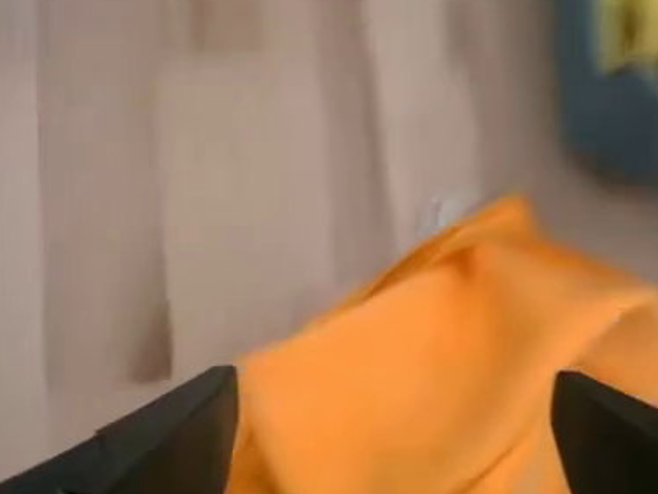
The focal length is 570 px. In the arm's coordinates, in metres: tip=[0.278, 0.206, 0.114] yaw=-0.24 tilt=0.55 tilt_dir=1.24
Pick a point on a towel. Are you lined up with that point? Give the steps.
Towel: at (433, 410)
Spot straight below the gripper: (369, 393)
Gap right in the image ~ 0.020 m
Gap up in the image ~ -0.005 m
Image right, in the arm's axes = (cos(yaw), sin(yaw)) = (cos(-0.24), sin(-0.24)) = (0.971, -0.238)
Image up, in the arm's axes = (-sin(yaw), cos(yaw)) = (0.238, 0.971)
Move = gap right * image right + gap up * image up = 0.020 * (0.971, -0.238) + (-0.005) * (0.238, 0.971) = (0.018, -0.010) m
Goal = tip + move = (0.278, 0.206) + (0.018, -0.010) = (0.296, 0.196) m
Length of the move = sqrt(0.018**2 + (-0.010)**2) = 0.021 m
Lined up (within 0.02 m)? 0.021 >= 0.02, so no
